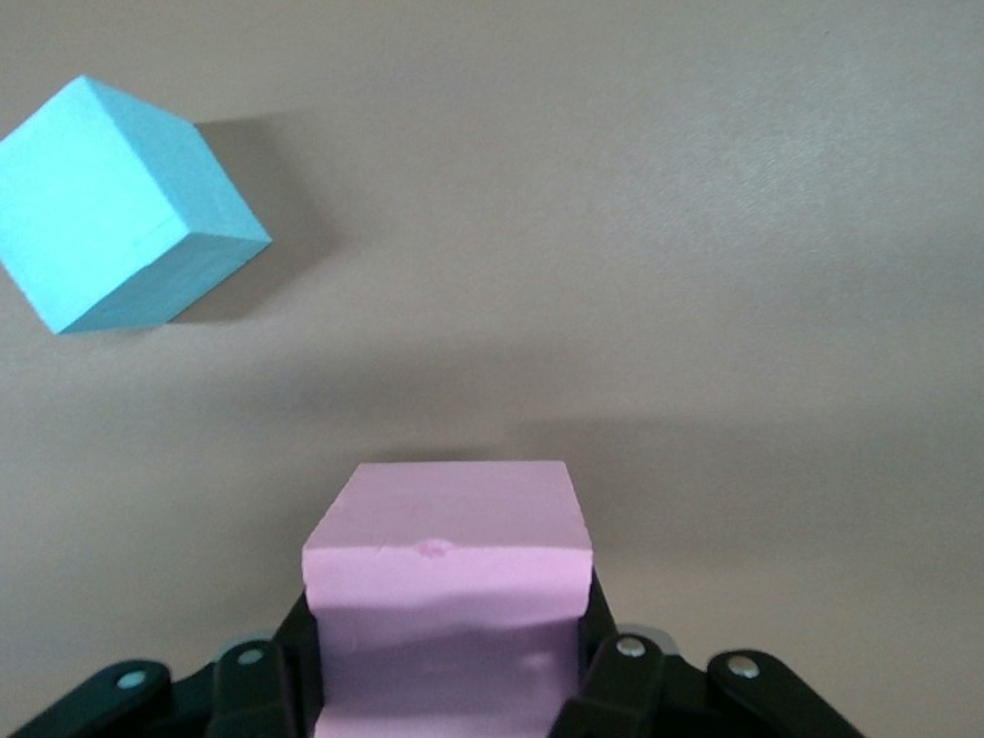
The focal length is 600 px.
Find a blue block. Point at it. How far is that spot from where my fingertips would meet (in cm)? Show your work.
Where the fingertips would meet: pixel (456, 588), depth ≈ 16.4 cm
Blue block: pixel (125, 222), depth ≈ 18.9 cm
Forward = object depth - fingertip depth = 18.9 - 16.4 = 2.5 cm
Right of the fingertips ≈ -10.8 cm
Down from the fingertips ≈ -10.8 cm
Distance = √(forward² + right² + down²) = √(2.5² + (-10.8)² + (-10.8)²) = 15.5 cm
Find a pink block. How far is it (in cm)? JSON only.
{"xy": [449, 569], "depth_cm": 12.3}
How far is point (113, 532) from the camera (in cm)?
27.3
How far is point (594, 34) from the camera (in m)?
0.224
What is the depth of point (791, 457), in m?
0.242
